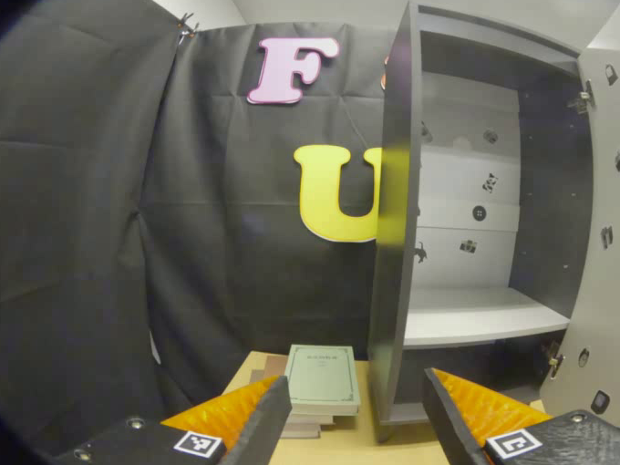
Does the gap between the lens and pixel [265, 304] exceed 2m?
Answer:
no
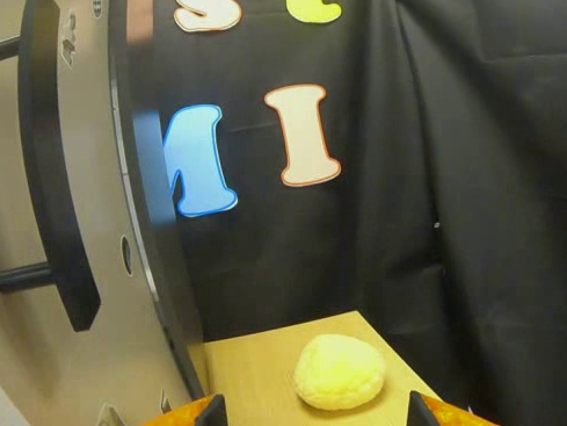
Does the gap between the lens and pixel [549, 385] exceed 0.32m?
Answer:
yes
